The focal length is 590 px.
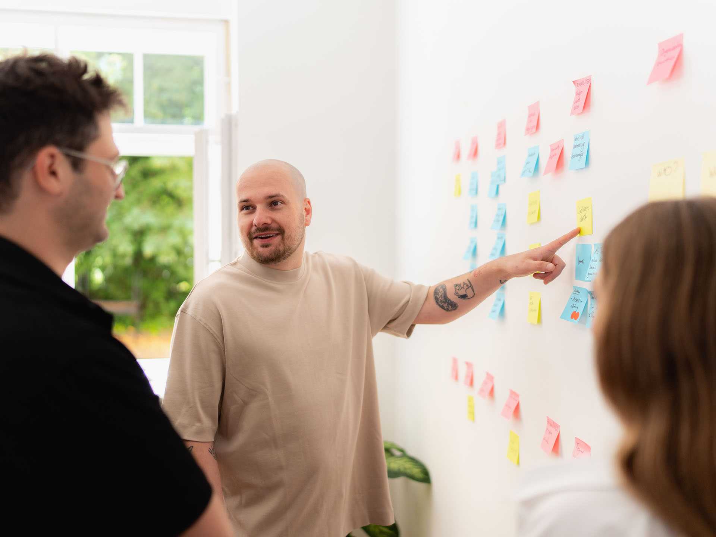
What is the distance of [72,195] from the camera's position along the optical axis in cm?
87

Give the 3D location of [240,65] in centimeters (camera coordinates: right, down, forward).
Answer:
(-55, -96, 278)

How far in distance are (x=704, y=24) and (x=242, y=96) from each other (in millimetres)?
2197

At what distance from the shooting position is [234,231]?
2914 millimetres

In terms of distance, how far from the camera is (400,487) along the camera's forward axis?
2756 millimetres

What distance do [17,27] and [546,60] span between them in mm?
3007

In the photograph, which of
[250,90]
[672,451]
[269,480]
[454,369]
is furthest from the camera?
[250,90]

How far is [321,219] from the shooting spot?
112 inches

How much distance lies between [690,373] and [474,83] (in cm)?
147

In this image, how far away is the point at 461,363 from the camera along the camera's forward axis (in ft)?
6.72

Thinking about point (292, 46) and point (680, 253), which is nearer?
point (680, 253)

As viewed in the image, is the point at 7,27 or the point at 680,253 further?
the point at 7,27

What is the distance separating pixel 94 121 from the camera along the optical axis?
2.97 feet

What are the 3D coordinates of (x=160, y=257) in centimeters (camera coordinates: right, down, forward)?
(-287, -16, 858)

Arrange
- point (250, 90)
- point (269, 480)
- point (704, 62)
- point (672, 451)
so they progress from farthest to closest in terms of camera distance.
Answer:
point (250, 90) → point (269, 480) → point (704, 62) → point (672, 451)

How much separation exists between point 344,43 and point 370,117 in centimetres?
38

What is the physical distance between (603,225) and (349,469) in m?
1.00

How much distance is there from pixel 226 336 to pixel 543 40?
113 centimetres

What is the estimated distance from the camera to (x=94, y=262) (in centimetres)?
877

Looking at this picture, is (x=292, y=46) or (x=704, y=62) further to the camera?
(x=292, y=46)

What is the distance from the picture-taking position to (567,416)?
4.47ft

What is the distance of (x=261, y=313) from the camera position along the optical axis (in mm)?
1690

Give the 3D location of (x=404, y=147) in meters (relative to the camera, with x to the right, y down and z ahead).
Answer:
(0.22, -0.57, 2.76)
